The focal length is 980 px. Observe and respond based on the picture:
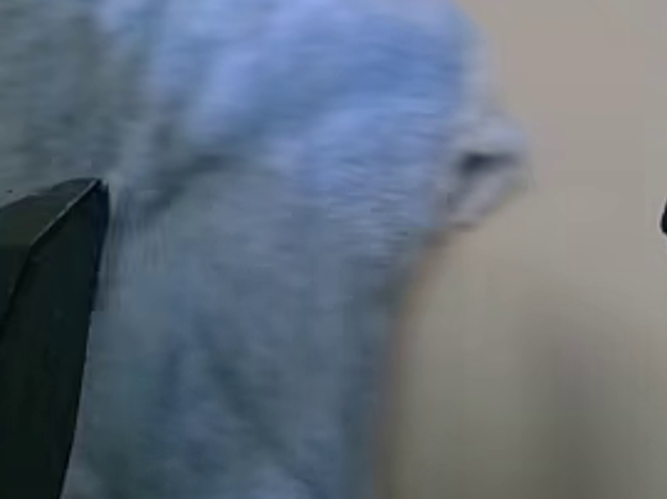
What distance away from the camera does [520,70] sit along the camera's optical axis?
22.8cm

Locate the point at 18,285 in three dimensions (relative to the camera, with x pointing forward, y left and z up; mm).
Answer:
(93, 30, -3)

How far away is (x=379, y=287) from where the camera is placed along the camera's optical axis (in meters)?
0.182

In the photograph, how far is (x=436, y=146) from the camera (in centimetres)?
19.3

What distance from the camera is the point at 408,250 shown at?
0.188 m

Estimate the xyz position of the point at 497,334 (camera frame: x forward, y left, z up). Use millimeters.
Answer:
(202, -33, -17)

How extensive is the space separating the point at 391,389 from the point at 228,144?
0.057 meters

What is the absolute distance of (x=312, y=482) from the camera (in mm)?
164

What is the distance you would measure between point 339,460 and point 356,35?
8.4cm

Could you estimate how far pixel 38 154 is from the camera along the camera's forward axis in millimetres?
177

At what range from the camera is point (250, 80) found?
0.618 ft

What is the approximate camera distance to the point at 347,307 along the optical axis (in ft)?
0.584

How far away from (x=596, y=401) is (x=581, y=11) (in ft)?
0.321

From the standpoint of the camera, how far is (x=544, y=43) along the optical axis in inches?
9.14

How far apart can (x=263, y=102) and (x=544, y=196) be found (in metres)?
0.069

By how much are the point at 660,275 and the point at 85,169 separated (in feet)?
0.404

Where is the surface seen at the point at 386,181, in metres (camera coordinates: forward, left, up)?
(0.187, -0.010, 0.013)

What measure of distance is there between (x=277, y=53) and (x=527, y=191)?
65 mm
